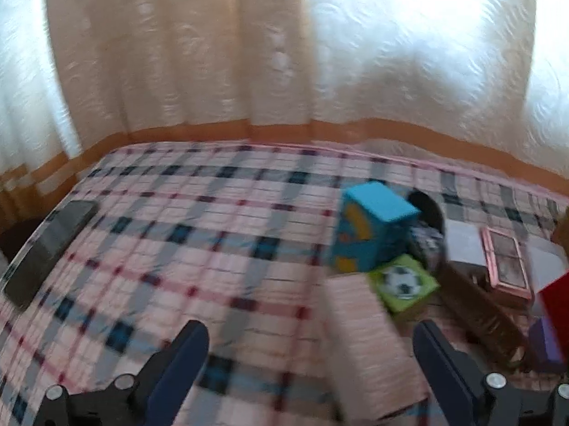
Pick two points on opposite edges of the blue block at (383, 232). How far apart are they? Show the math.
True size ≈ 4.8 cm
Endpoints: (338, 222), (410, 239)
Size in pixels = √((410 − 338)² + (239 − 222)²) = 74 px
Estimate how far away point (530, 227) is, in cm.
25.1
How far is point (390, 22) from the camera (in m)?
0.240
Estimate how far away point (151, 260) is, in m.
0.216
